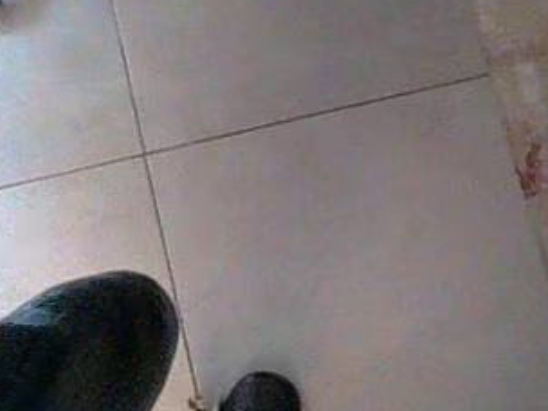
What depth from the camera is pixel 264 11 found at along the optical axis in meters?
0.680

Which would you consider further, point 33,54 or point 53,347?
point 33,54

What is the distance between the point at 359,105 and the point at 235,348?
248mm

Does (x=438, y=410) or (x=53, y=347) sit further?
(x=438, y=410)

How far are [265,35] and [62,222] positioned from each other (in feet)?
0.826

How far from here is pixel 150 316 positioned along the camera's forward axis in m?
0.100

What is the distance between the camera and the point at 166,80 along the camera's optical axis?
0.677 meters

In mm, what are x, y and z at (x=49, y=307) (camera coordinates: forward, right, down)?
(83, -25, 12)

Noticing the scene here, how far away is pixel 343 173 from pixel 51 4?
31.4cm

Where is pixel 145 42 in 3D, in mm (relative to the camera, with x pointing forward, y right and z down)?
(683, -117, -150)

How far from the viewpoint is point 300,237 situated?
2.135 feet

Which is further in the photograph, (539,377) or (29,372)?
(539,377)

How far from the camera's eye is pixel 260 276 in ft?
2.127

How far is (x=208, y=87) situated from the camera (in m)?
0.674

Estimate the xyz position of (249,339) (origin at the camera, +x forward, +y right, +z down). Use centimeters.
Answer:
(64.2, -2.1, 12.0)

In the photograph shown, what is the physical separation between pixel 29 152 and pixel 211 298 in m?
0.213

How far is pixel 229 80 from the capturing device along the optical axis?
0.673 metres

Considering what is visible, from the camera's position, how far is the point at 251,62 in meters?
0.674

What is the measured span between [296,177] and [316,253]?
0.233 ft

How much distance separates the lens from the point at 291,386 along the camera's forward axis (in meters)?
0.633

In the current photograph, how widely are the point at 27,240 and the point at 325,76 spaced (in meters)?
0.307
